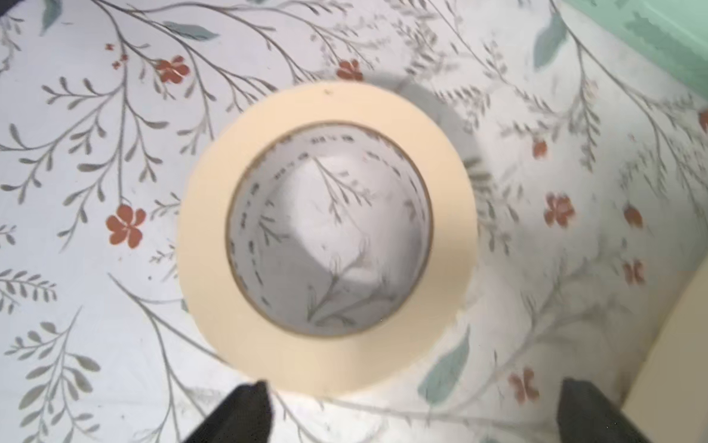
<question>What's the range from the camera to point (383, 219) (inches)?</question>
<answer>7.7 in</answer>
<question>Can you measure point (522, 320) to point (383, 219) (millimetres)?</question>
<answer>79 mm</answer>
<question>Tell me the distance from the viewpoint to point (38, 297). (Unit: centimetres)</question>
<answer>20.0 cm</answer>
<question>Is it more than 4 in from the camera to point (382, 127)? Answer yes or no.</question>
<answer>yes</answer>
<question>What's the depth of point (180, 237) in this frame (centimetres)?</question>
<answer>16.5 cm</answer>
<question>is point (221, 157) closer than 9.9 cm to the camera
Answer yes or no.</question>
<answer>no</answer>
